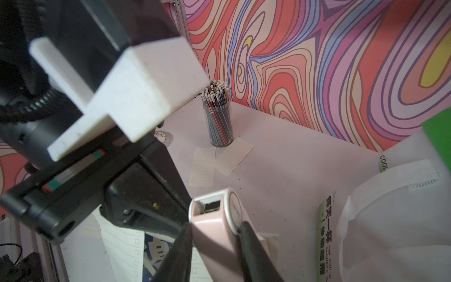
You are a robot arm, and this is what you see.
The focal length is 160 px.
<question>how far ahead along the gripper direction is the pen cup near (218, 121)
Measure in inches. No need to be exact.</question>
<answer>15 inches more.</answer>
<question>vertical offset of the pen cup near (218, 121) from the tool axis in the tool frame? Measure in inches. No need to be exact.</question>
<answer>Move 3 inches down.</answer>
